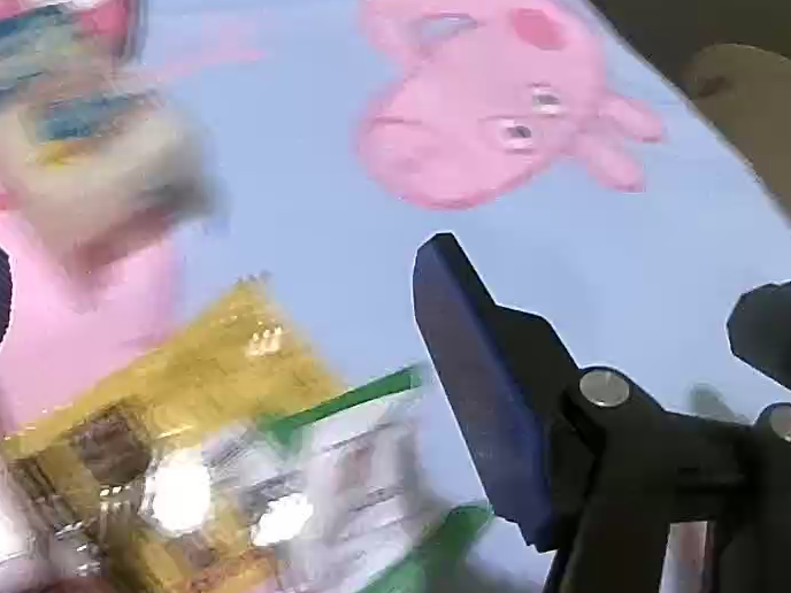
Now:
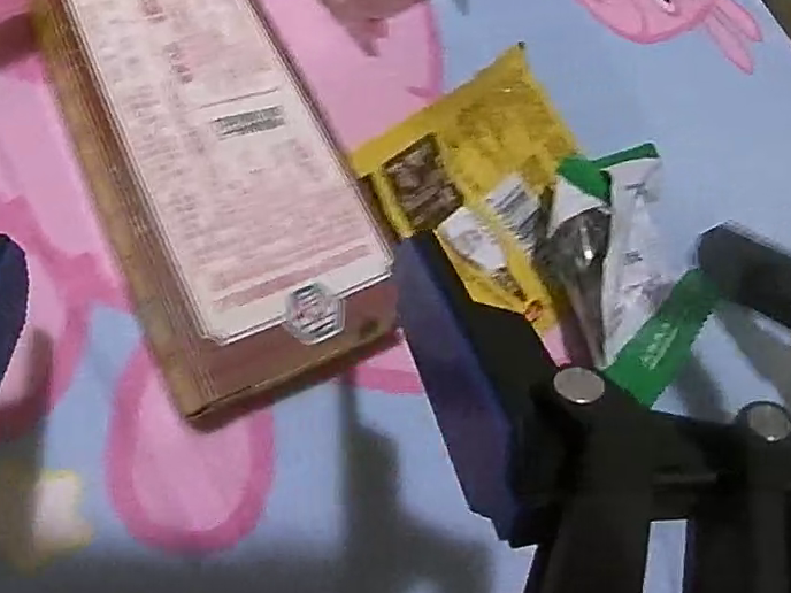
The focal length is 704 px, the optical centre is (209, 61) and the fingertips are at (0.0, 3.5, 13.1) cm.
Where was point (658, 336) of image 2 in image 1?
[390, 586]
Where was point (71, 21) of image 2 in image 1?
out of view
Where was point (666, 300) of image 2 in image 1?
[429, 532]
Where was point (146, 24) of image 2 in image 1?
out of view
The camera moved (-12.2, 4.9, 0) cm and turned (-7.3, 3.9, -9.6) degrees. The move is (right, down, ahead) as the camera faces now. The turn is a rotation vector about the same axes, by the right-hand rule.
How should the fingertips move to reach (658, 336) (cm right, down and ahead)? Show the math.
Same point in image 1: (390, 586)
Lens distortion: too large to triangulate
Depth by eye ≈ 17.2 cm
Right of the camera ≈ 13.8 cm
Down from the camera ≈ 8.4 cm
Offset = (right, down, depth) − fingertips = (13.8, 8.4, 17.2) − (0.0, 3.5, 13.1) = (13.8, 4.9, 4.1) cm
Would closing now pinch that exact spot? no
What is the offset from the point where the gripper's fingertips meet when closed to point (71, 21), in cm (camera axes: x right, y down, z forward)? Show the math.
Same point in image 1: out of view, so can't triangulate
Depth by eye ≈ 17.7 cm
Right of the camera = (x − centre x) × depth ÷ focal length = (71 − 209) × 17.7 ÷ 704 = -3.5 cm
Down from the camera = (y − centre y) × depth ÷ focal length = (21 − 61) × 17.7 ÷ 704 = -1.0 cm
Offset = (right, down, depth) − fingertips = (-3.5, -1.0, 17.7) − (0.0, 3.5, 13.1) = (-3.5, -4.5, 4.6) cm
Would closing now pinch that exact spot? no
